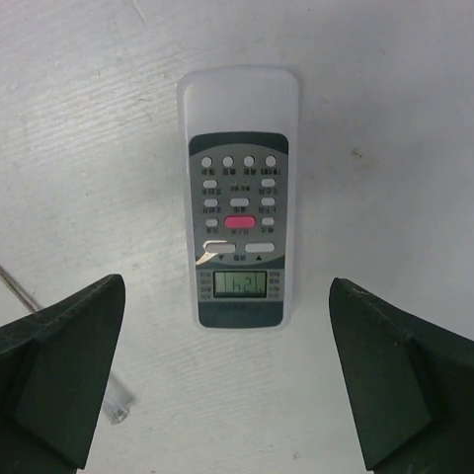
how much left or right till im lined up with the remote control seen at (238, 113)
0.5 cm right
Estimate how much forward motion is left before the fingertips draw level with the remote control seen at (238, 113).
Roughly 6.9 cm
